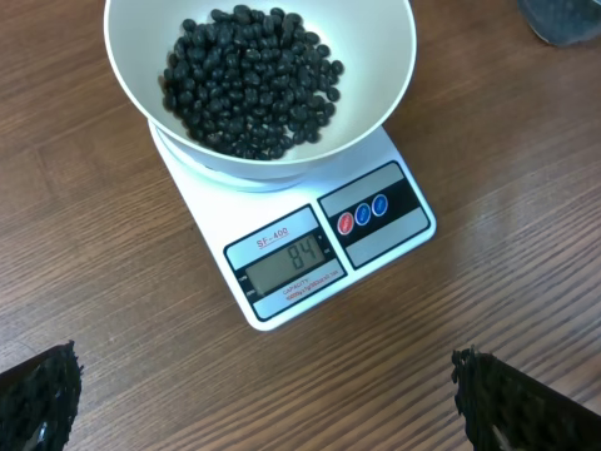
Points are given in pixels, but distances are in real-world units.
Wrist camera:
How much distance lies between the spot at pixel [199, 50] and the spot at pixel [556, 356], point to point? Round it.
Best guess: 33 centimeters.
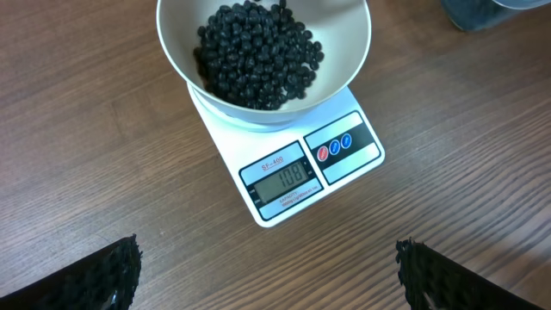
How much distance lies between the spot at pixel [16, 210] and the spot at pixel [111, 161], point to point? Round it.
Best guess: 9 centimeters.
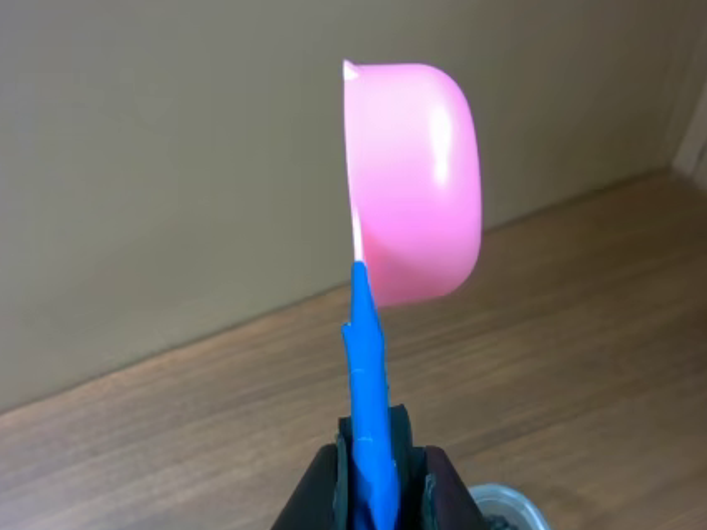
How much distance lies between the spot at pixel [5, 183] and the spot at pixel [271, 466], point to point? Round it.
Best guess: 34 centimeters.
